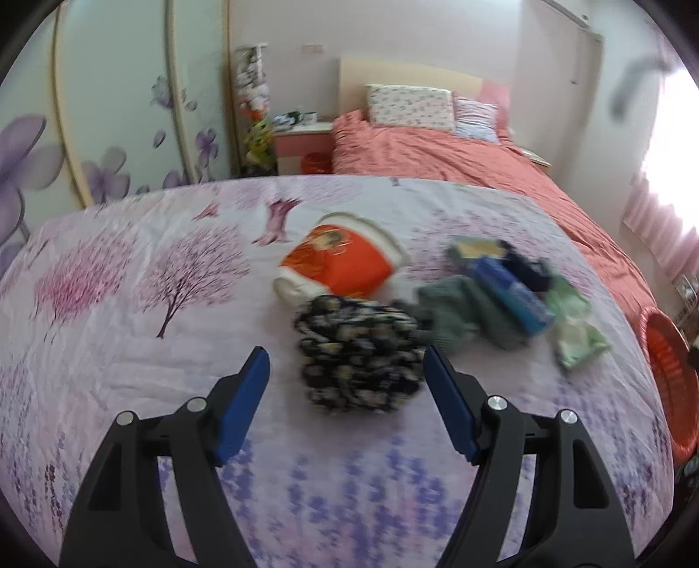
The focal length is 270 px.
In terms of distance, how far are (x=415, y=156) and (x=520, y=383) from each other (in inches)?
50.43

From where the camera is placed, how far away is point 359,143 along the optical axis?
124.7 cm

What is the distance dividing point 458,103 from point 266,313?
7.076 ft

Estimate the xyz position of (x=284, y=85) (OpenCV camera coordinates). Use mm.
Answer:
(-474, -1494, 1561)

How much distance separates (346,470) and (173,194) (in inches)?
16.76

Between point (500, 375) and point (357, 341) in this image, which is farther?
point (500, 375)

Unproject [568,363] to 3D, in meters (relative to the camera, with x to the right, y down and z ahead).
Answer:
(0.175, 0.061, 0.154)

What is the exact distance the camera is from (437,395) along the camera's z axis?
9.5 cm

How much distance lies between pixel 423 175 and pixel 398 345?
1.048m

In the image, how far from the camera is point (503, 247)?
198mm

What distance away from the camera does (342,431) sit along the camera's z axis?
136 millimetres

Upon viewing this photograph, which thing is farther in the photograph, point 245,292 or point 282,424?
point 245,292

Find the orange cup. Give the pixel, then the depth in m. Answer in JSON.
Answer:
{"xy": [344, 261], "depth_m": 0.180}

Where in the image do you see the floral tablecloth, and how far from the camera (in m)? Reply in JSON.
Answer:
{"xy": [130, 306], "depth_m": 0.188}

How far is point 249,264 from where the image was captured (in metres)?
0.229

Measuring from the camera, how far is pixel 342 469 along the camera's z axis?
0.121m

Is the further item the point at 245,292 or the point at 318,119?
the point at 318,119

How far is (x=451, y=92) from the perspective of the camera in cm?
153.2

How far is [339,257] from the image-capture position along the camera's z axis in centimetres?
18.0
